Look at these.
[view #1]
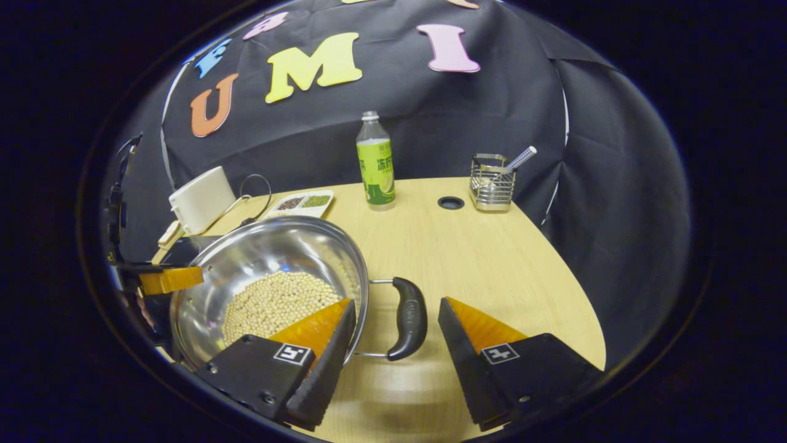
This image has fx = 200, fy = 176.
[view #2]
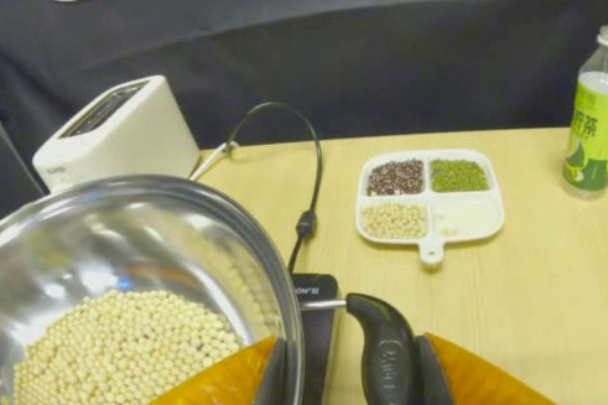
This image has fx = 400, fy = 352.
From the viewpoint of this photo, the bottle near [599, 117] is 33.2 cm away.
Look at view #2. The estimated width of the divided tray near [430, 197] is 16.3 cm.
